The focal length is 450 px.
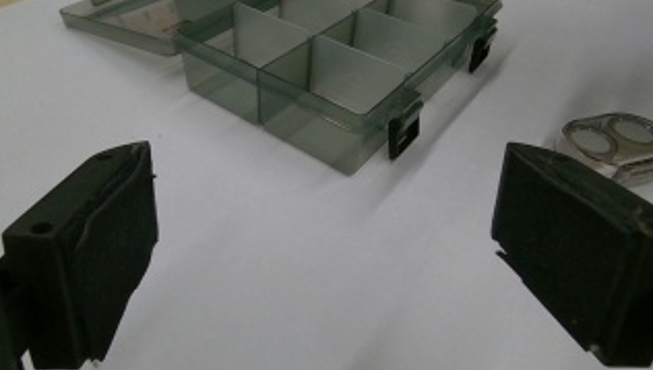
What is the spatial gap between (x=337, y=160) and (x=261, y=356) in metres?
0.108

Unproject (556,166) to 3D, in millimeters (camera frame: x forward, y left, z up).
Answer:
(88, -43, 4)

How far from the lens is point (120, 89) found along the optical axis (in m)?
0.273

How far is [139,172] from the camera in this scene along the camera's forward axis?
3.44 inches

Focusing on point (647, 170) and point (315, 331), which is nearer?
point (315, 331)

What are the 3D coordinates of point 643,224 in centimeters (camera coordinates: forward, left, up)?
(7.0, -4.7, -0.6)

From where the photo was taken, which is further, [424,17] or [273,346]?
[424,17]

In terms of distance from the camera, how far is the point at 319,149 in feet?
0.785

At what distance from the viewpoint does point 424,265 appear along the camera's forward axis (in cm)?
20.2

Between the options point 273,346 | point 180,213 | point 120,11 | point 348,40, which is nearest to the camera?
point 273,346

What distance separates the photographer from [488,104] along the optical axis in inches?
11.75

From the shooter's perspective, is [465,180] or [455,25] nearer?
[465,180]

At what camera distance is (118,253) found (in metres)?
0.080

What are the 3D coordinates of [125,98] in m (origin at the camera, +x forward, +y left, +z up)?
(0.267, 0.125, 0.054)

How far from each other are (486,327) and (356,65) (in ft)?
0.489

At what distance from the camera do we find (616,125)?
26.0 centimetres

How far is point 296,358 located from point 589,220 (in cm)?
12.0

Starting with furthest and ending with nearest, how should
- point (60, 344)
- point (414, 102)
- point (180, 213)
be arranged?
point (414, 102)
point (180, 213)
point (60, 344)

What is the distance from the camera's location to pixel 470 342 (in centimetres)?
17.9

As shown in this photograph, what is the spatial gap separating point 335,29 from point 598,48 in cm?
23.8

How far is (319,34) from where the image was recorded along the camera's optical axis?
255 millimetres

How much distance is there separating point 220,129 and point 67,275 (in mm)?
196

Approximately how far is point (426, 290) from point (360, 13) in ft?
0.597
